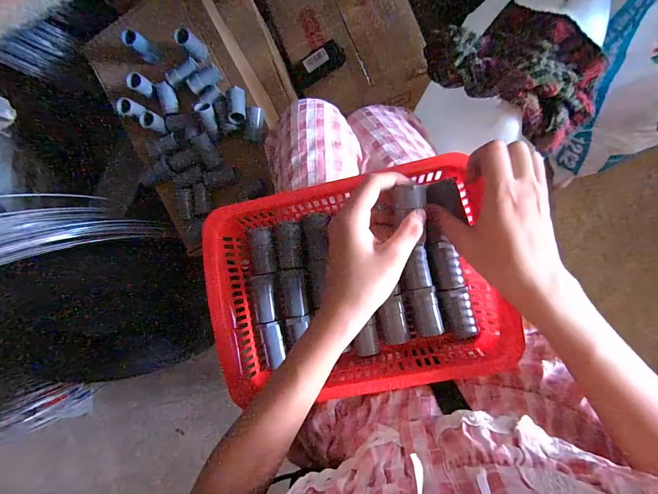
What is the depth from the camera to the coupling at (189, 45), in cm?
51.9
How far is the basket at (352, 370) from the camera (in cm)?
32.8
